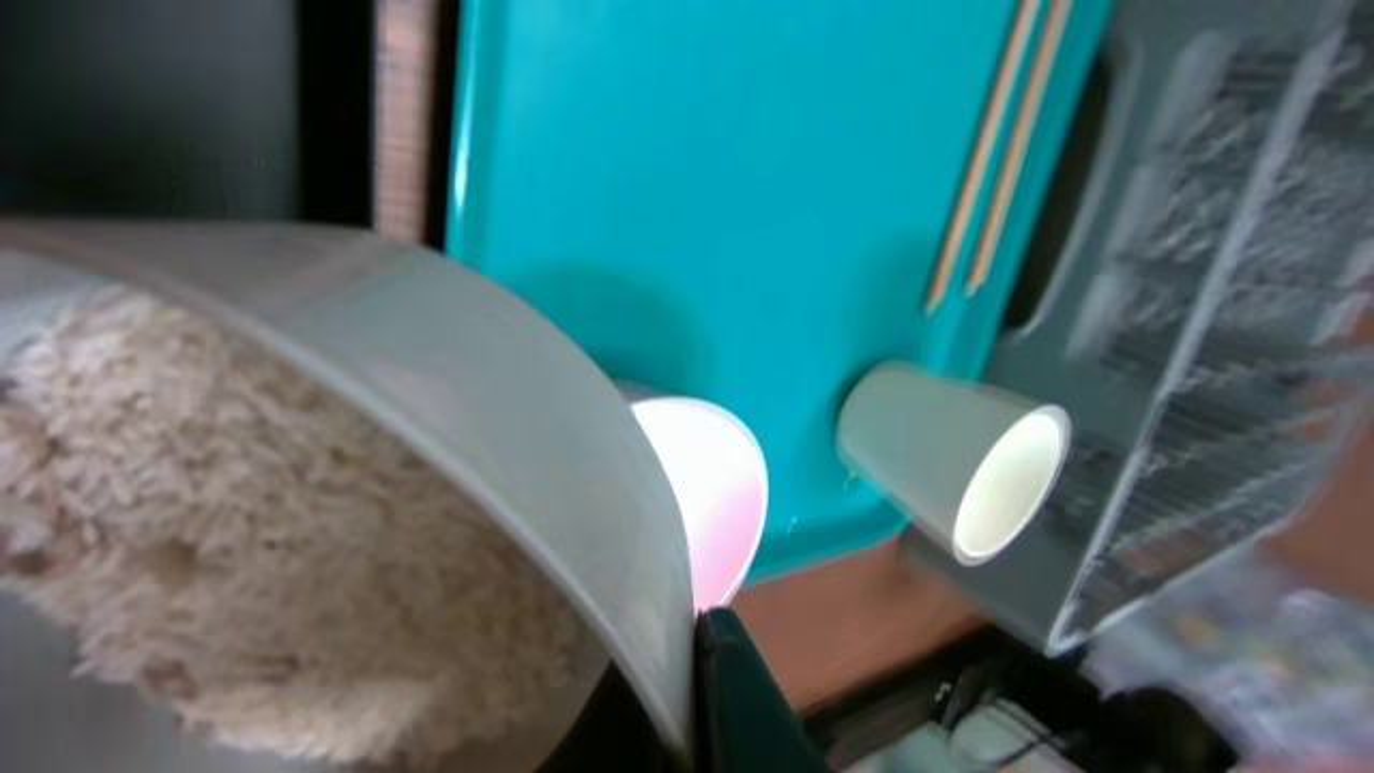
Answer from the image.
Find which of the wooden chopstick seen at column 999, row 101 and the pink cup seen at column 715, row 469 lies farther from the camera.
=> The wooden chopstick
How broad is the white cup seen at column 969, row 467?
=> 70 mm
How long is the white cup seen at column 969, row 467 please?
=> 102 mm
